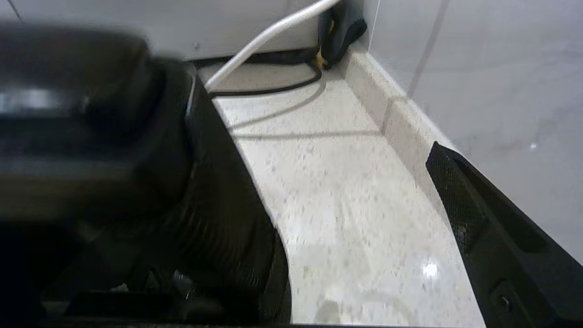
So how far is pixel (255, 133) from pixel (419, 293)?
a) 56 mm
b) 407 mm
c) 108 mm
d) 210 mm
d)
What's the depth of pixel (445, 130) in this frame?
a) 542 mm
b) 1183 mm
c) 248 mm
c)
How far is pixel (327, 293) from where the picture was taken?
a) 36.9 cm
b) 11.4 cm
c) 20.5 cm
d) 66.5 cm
c)
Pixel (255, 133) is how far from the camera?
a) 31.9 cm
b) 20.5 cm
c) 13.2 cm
a)
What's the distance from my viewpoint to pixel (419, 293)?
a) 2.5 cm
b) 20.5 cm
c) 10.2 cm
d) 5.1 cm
b)
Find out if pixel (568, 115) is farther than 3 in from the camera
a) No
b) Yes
b)
